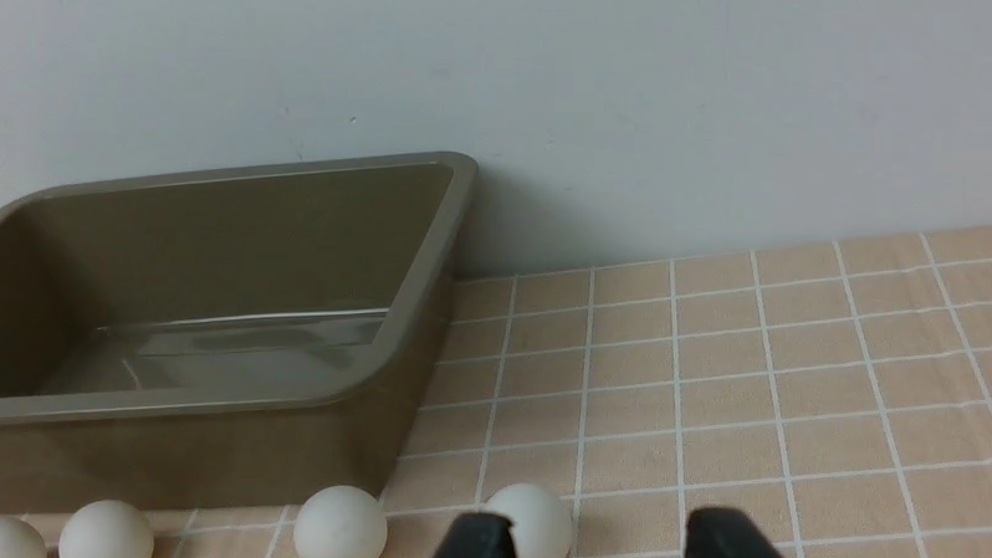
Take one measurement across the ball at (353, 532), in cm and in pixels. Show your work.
Real size ≈ 3.9 cm
Opposite edges: (293, 532), (387, 532)
Size in pixels = 387 - 293 = 94 px
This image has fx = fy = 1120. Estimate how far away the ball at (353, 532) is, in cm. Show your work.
Distance from the camera = focal length · real size / size in pixels = 1120 · 3.9 / 94 = 46.5 cm
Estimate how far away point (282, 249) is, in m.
0.675
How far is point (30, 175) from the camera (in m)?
0.700
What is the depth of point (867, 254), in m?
0.644
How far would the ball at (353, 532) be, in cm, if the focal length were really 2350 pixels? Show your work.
Distance from the camera = focal length · real size / size in pixels = 2350 · 3.9 / 94 = 97.5 cm
